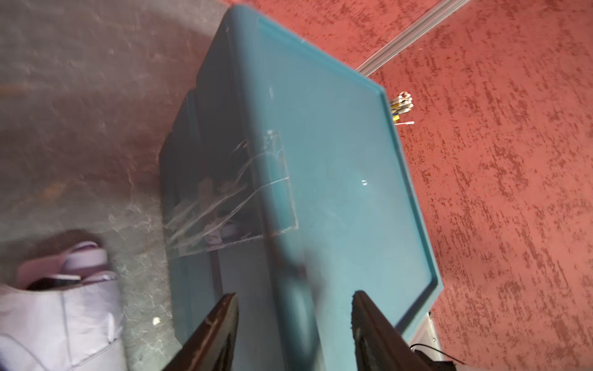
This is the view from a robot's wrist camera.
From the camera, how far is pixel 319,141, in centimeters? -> 13.7 centimeters
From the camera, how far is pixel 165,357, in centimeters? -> 22.6 centimeters
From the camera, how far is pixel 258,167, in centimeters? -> 10.1 centimeters
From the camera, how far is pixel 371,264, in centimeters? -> 14.0 centimeters
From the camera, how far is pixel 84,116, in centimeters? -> 23.4 centimeters
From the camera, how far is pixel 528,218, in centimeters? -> 49.9 centimeters
